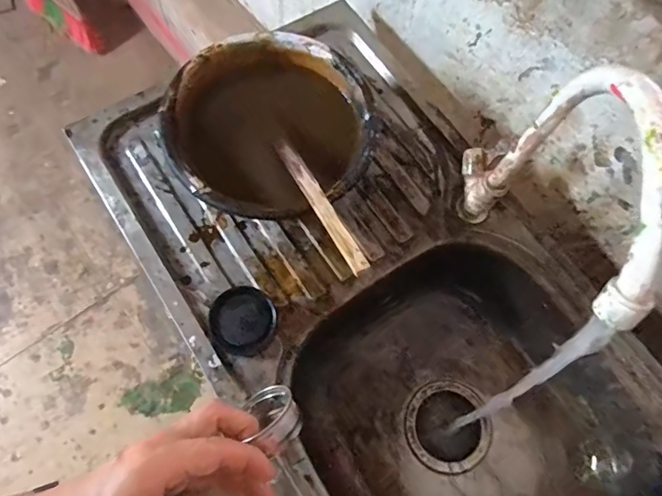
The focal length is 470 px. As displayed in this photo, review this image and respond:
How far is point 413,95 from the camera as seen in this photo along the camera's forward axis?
0.599 metres

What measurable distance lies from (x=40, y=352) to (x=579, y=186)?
124.6cm

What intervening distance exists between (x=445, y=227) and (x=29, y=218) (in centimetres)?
124.6

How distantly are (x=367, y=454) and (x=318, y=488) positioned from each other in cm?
13.4

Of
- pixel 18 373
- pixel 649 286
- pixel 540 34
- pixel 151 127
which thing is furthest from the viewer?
pixel 18 373

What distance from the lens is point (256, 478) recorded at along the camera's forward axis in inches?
10.86

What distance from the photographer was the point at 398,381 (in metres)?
0.598

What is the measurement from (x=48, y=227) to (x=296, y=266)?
1.090 m

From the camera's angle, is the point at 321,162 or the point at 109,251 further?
the point at 109,251

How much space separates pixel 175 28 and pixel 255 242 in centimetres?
96.6

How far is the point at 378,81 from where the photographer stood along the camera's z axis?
2.034 feet

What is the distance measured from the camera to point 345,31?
0.619 metres

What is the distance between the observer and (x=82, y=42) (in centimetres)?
149.8

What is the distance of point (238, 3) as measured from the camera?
3.294ft

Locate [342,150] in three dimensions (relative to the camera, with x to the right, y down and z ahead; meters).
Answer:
(0.015, -0.129, 0.626)

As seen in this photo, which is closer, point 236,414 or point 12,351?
point 236,414

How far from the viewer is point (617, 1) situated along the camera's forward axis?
0.406 meters

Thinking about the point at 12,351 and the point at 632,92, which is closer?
the point at 632,92

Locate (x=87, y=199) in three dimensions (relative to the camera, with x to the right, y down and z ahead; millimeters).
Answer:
(-689, -137, 1338)

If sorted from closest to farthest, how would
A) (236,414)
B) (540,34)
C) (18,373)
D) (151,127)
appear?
(236,414), (540,34), (151,127), (18,373)

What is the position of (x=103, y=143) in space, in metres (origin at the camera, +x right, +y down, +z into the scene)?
(-0.262, -0.121, 0.545)

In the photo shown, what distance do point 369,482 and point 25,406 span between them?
989 millimetres

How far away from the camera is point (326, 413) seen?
0.569m
